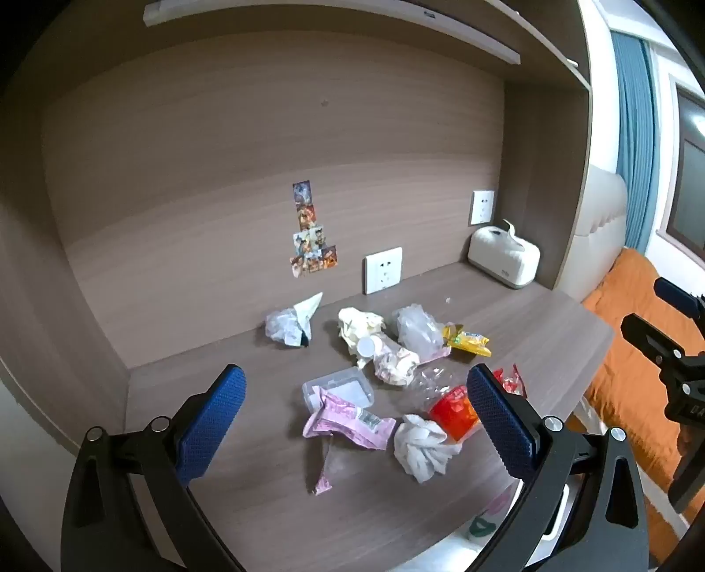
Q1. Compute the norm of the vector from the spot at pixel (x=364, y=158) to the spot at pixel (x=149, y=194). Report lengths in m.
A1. 0.34

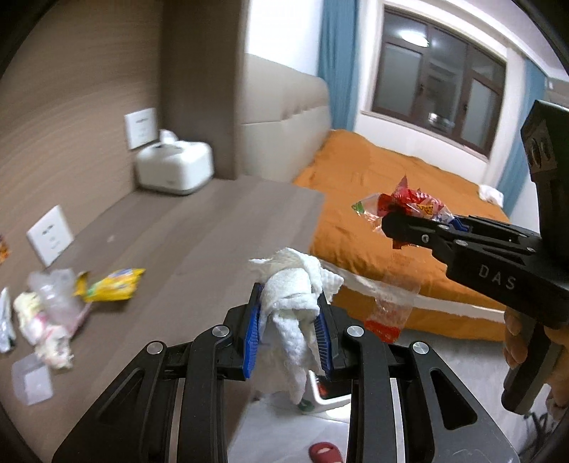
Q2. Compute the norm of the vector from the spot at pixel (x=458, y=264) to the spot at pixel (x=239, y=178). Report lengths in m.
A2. 0.49

